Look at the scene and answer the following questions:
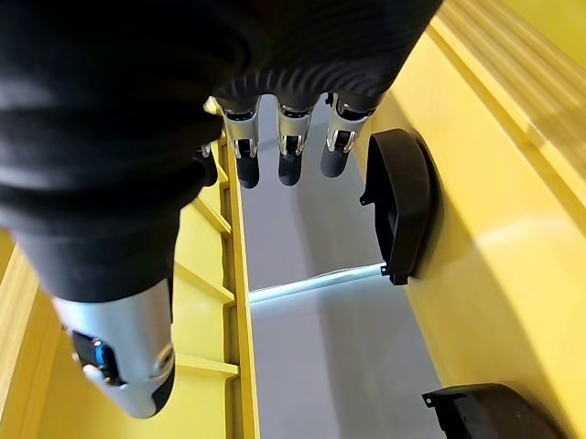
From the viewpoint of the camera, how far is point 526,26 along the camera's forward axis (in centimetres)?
15.9

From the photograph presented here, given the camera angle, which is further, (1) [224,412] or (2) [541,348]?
(1) [224,412]

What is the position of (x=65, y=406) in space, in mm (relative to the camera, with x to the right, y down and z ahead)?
(-143, 116, 194)

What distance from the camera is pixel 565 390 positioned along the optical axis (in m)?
0.161

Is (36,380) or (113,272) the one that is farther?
(36,380)

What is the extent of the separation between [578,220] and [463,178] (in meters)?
0.085

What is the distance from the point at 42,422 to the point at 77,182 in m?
0.215

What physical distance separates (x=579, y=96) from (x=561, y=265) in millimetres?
81

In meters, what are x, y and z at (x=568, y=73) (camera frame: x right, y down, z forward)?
(0.141, -0.078, 0.138)

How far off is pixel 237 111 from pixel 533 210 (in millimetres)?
160

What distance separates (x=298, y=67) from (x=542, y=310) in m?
0.192

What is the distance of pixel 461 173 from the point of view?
207 millimetres

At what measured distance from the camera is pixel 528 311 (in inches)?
6.99

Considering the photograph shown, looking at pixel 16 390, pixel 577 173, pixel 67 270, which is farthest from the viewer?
pixel 16 390

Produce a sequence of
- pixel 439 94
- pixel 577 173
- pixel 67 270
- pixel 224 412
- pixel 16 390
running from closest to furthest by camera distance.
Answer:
1. pixel 67 270
2. pixel 577 173
3. pixel 16 390
4. pixel 439 94
5. pixel 224 412

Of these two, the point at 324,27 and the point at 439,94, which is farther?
the point at 439,94

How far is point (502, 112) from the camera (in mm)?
158

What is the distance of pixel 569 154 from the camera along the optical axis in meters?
0.126

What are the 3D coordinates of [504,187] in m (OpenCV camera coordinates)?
(0.131, -0.027, 0.169)

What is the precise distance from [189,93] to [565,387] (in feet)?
0.779

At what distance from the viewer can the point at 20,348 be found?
0.177 meters

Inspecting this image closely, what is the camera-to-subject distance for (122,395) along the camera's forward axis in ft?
0.257

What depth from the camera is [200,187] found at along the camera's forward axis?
6.4 cm
